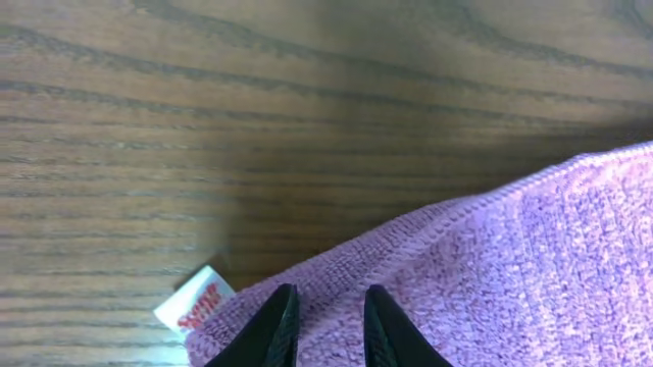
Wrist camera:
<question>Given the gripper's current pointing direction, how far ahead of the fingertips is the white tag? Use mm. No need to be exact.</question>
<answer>10 millimeters</answer>
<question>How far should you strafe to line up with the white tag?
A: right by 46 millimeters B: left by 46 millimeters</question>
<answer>B</answer>
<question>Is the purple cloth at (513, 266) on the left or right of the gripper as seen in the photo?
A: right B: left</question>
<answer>A</answer>
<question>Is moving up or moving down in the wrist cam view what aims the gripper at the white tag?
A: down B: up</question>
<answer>A</answer>
